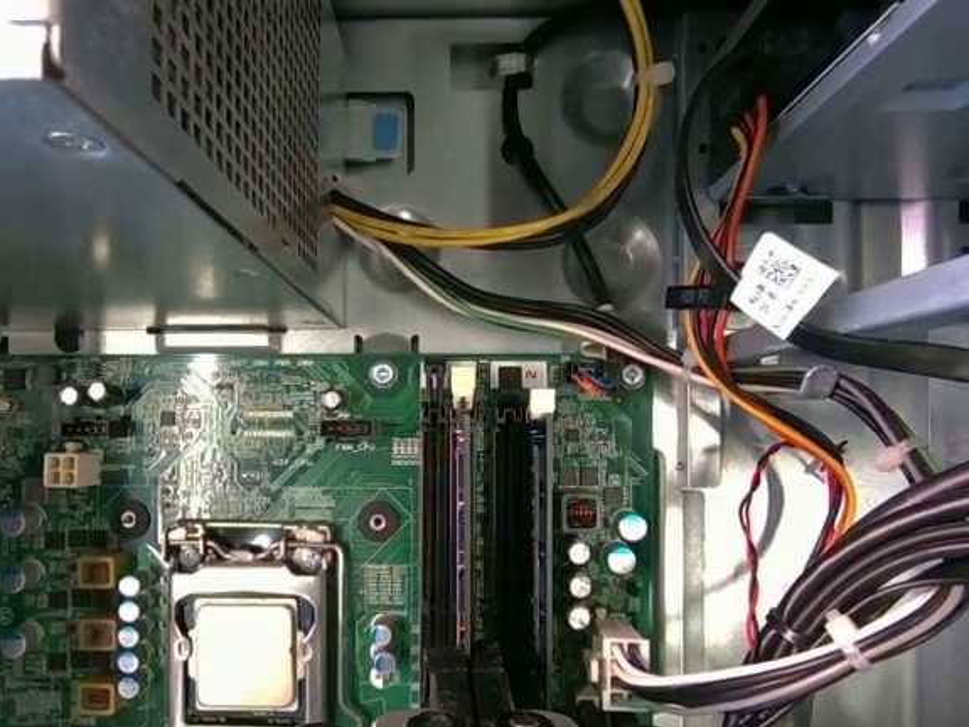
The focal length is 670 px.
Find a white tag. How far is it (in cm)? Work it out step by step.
Position in the image: (784, 282)
Endpoints: (747, 264), (813, 308)
Apparent size = √((813 − 747)² + (308 − 264)²) = 79 px
Actual size ≈ 1.3 cm
Distance = focal length × actual size ÷ apparent size = 670 × 1.3 ÷ 79 = 11.0 cm
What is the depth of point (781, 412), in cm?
17.2
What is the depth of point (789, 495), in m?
0.205
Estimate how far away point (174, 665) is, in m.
0.191
